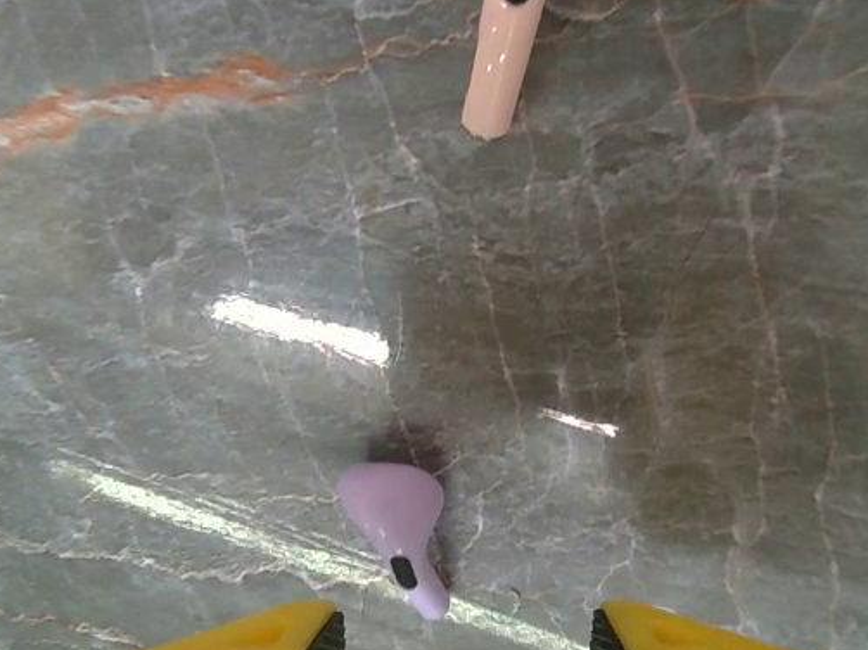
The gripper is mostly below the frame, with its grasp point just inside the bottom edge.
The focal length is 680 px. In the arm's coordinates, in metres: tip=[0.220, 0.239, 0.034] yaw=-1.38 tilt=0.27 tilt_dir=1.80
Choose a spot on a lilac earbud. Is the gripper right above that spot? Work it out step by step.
Lilac earbud: at (395, 502)
Where the gripper would land: (500, 537)
Error right in the image ≈ -0.014 m
Error up in the image ≈ 0.012 m
Image right, in the arm's axes = (cos(yaw), sin(yaw)) = (cos(-1.38), sin(-1.38)) = (0.190, -0.982)
Image up, in the arm's axes = (-sin(yaw), cos(yaw)) = (0.982, 0.190)
Move = error right · image right + error up · image up = -0.014 · (0.190, -0.982) + 0.012 · (0.982, 0.190) = (0.009, 0.016) m
New position = tip + move = (0.220, 0.239) + (0.009, 0.016) = (0.229, 0.255) m
Distance to move = √(0.009² + 0.016²) = 0.018 m
Lined up (within 0.02 m)? 0.018 < 0.02, so yes
